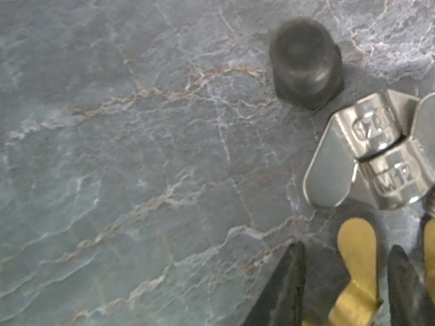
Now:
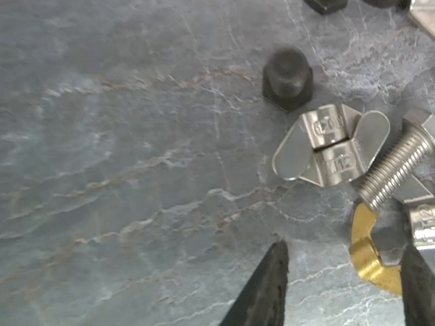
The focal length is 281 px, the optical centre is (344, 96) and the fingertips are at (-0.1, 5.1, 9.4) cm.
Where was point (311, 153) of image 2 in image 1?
[355, 165]
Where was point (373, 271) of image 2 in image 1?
out of view
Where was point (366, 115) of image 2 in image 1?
[425, 101]
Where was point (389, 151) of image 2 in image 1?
out of view
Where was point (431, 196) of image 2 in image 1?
out of view
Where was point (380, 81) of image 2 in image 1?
out of view
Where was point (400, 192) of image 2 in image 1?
out of view
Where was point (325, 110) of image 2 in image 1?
[367, 103]
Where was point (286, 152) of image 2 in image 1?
[321, 169]
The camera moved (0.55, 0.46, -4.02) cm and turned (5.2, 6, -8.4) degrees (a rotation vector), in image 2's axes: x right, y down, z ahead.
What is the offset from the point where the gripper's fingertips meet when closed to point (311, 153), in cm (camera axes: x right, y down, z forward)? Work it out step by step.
Match in image 1: (355, 165)
Lens distortion: small
Without the rotation = (355, 165) rotated by (-5.2, -6, 8.4) degrees = (313, 192)
Shift in y = 192 - 153 = 39 px
Pixels from centre = 192 - 96 = 96 px
Depth = (focal length · move down - pixels from centre · move ahead) / shift = (281 · 0.46 - 96 · (-4.02)) / 39 = (129.26 - (-385.92)) / 39 = 515.18 / 39 = 13.2 cm
Right of the camera ≈ -1.6 cm
Down from the camera ≈ 2.5 cm
From the fingertips = (right, down, depth) - fingertips = (-1.6, 2.5, 13.2) - (-0.1, 5.1, 9.4) = (-1.5, -2.6, 3.8) cm
Between the fingers? no
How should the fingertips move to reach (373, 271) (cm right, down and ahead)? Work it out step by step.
Match in image 1: out of view, so can't triangulate
Depth by eye ≈ 12.5 cm
Right of the camera ≈ 1.3 cm
Down from the camera ≈ 7.3 cm
From the fingertips = (right, down, depth) - fingertips = (1.3, 7.3, 12.5) - (-0.1, 5.1, 9.4) = (1.4, 2.2, 3.1) cm
Between the fingers? no
